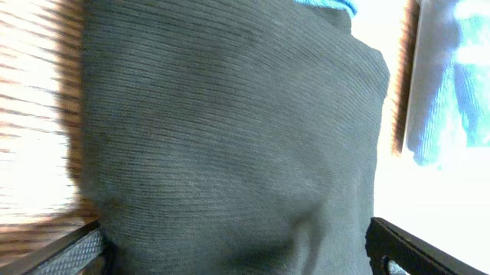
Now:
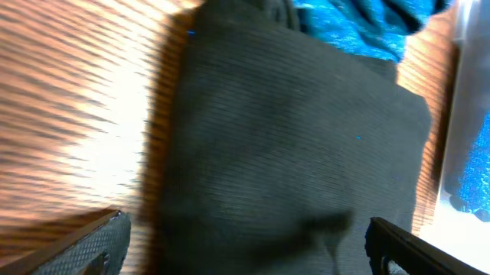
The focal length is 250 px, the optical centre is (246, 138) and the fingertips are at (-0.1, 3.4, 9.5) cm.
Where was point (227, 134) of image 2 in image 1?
[147, 99]
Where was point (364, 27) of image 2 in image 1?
out of view
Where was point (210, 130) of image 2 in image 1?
[127, 95]
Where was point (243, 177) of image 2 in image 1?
[171, 148]
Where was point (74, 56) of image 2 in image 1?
out of view
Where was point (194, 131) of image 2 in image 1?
[106, 97]
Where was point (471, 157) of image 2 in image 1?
[431, 114]
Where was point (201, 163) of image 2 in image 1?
[119, 136]
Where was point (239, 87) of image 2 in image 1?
[156, 40]
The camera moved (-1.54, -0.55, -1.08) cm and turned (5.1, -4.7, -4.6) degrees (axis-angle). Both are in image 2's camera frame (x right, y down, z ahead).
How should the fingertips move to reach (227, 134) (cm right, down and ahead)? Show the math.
In image 1: (147, 99)
Lens distortion: small
Without the rotation = (147, 99) rotated by (-5.1, 4.7, 4.6) degrees = (173, 116)
Disparity in x = 173 - 227 = -54 px
Pixels from centre = 173 - 246 = -73 px
Depth = (focal length · move right - pixels from centre · move ahead) / disparity = (250 · (-1.54) - (-73) · (-1.08)) / (-54) = (-385 - 78.84) / (-54) = -463.84 / (-54) = 8.6 cm
Right of the camera = (x - centre x) · depth / focal length = (227 - 246) · 8.6 / 250 = -0.7 cm
Down from the camera = (y - centre y) · depth / focal length = (134 - 138) · 8.6 / 250 = -0.1 cm
Offset = (right, down, depth) - fingertips = (-0.7, -0.1, 8.6) - (-0.1, 3.4, 9.5) = (-0.6, -3.5, -0.9) cm
Is that point where the fingertips would close? no
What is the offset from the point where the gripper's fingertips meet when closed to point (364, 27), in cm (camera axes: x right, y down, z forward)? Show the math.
In image 1: out of view, so can't triangulate
Estimated depth ≈ 12.1 cm
Right of the camera ≈ 5.8 cm
Down from the camera ≈ -5.5 cm
Offset = (right, down, depth) - fingertips = (5.8, -5.5, 12.1) - (-0.1, 3.4, 9.5) = (5.9, -8.9, 2.6) cm
Is that point where the fingertips would close? no
